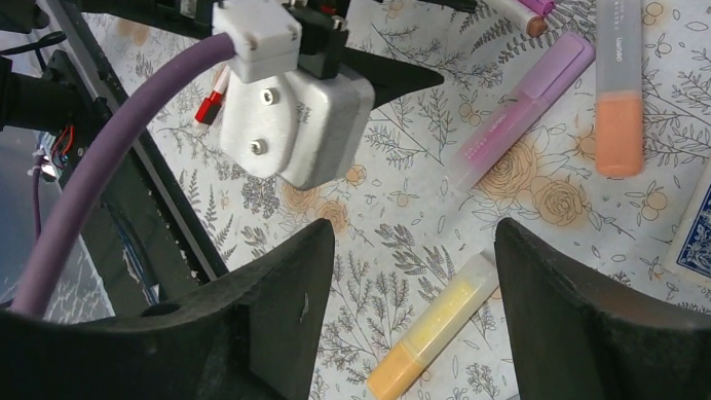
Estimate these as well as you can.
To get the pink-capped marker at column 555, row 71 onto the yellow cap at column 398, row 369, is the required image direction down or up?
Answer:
down
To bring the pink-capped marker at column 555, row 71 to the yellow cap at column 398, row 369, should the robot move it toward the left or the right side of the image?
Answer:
left
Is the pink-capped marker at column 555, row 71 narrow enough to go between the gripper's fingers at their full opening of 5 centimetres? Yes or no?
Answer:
yes
